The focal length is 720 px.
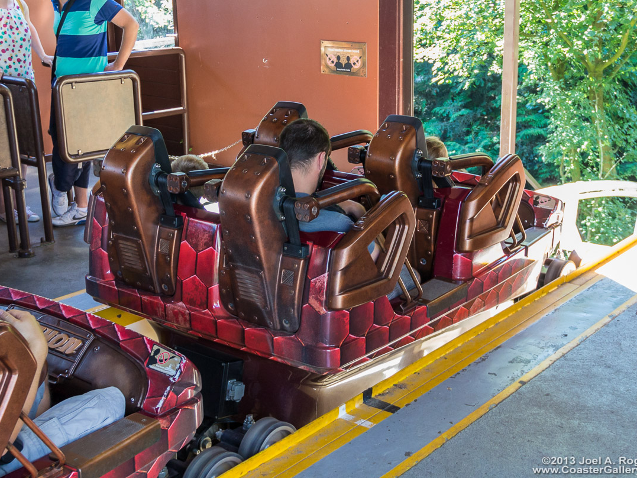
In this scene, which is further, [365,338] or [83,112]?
[83,112]

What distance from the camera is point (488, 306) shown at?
3.48m

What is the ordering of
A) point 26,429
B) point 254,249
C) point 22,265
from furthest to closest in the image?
point 22,265
point 254,249
point 26,429

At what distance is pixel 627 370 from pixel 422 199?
1.09 metres

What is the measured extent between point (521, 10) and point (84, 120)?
6.27 meters

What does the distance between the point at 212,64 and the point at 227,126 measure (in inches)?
25.1

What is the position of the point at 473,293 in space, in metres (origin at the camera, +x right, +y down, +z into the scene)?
(0.70, 0.24, 3.28)

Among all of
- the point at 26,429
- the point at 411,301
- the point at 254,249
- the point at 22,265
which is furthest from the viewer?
the point at 22,265

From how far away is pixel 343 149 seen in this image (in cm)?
648

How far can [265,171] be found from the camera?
7.86 ft

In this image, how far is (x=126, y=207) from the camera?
9.19ft

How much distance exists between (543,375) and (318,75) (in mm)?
4163

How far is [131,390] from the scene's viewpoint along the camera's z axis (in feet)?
6.85

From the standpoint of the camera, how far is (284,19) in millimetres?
6561

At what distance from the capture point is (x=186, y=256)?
112 inches

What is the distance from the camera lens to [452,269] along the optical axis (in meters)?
3.21

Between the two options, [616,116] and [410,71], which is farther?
[616,116]

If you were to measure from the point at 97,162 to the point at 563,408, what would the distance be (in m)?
2.07

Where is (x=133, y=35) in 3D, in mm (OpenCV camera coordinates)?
(-1338, -1469, 5230)

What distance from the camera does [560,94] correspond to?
9567mm

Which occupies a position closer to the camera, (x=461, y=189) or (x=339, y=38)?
(x=461, y=189)

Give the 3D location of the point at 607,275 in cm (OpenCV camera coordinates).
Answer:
(163, 21, 409)

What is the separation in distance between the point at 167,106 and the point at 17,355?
21.4 ft
